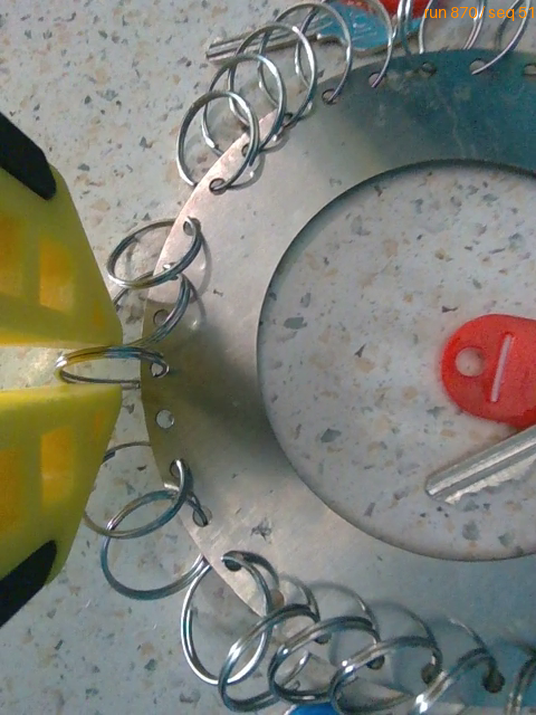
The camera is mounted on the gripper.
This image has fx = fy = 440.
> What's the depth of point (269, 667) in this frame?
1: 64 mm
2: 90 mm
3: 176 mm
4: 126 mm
2
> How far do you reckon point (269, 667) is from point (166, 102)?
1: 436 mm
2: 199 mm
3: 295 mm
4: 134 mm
4
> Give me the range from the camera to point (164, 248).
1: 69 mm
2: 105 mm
2
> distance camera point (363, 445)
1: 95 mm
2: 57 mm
1
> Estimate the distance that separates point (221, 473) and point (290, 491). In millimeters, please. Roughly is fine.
16 mm.
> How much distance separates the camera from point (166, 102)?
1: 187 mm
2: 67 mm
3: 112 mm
3
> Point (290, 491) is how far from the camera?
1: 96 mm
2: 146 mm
1
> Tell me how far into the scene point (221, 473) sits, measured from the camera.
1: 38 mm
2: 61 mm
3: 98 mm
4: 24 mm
3
